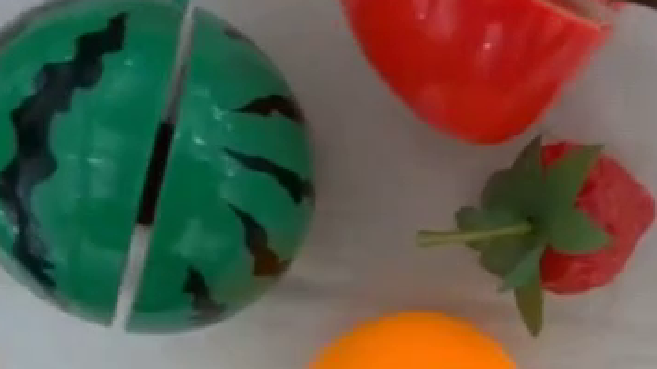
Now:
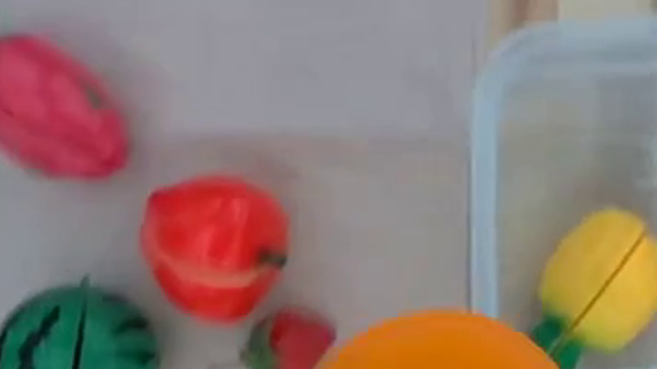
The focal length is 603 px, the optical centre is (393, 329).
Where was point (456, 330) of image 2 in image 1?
moved
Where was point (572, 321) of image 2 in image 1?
out of view
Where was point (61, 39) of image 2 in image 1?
out of view
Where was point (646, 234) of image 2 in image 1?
out of view
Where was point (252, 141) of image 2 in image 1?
out of view
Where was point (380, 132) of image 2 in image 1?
out of view
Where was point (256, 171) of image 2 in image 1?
out of view
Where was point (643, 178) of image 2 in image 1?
out of view
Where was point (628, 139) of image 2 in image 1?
out of view
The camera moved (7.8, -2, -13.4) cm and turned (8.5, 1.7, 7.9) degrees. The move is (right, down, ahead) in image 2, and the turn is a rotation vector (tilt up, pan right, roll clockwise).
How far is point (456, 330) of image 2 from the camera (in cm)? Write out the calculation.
Match in image 1: it moved, so can't triangulate
Estimated depth ≈ 9.6 cm
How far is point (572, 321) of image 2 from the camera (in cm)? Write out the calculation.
Match in image 1: out of view, so can't triangulate
Estimated depth ≈ 24.5 cm
